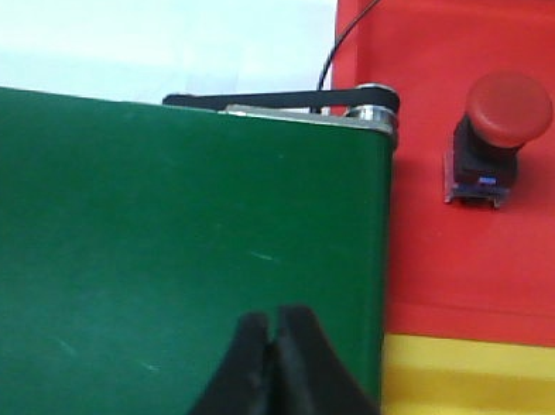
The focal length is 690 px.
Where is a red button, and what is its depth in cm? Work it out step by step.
Location: (507, 106)
Edges: (474, 125), (544, 89)
Size in the image = √((544 - 474)² + (125 - 89)²) = 79 px
Actual size ≈ 3.8 cm
Depth = focal length × actual size / size in the image = 690 × 3.8 / 79 = 33.2 cm
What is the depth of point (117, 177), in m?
0.303
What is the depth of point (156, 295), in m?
0.278
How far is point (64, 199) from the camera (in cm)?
29.7
